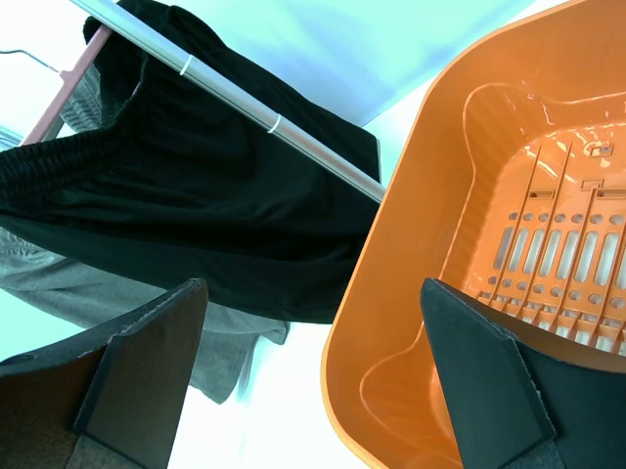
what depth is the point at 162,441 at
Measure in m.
It's about 0.109m away.
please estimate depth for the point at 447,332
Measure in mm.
It's 123mm away.
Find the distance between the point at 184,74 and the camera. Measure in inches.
About 14.2in from the camera.
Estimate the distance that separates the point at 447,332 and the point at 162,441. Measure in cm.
About 9.2cm, straight-line.
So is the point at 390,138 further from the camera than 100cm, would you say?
no
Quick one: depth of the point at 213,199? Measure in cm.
Around 44.8cm.
